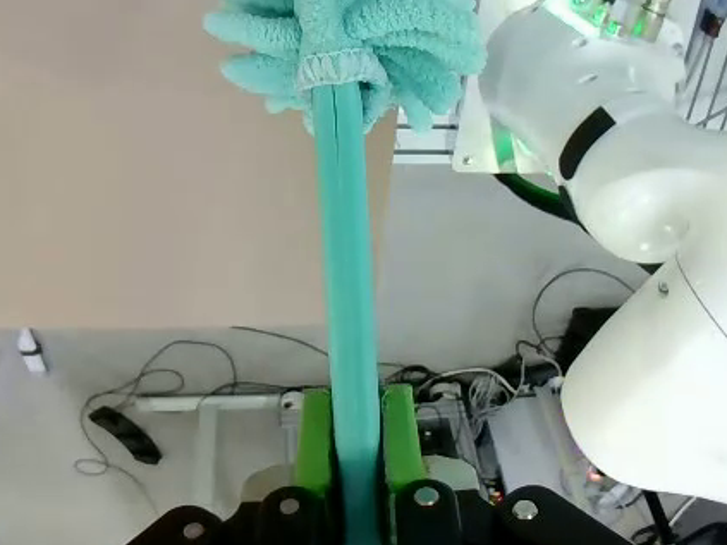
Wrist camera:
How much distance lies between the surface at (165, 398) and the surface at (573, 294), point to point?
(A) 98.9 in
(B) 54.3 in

(B) 54.3 in

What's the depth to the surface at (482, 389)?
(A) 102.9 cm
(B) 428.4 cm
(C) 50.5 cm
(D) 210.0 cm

(D) 210.0 cm

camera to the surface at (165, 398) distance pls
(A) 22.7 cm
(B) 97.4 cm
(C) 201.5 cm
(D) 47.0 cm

(C) 201.5 cm

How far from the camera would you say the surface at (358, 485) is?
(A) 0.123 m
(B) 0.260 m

(A) 0.123 m

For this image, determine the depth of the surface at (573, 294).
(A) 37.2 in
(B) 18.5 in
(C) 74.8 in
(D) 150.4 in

(C) 74.8 in

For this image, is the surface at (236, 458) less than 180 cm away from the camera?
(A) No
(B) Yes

(A) No

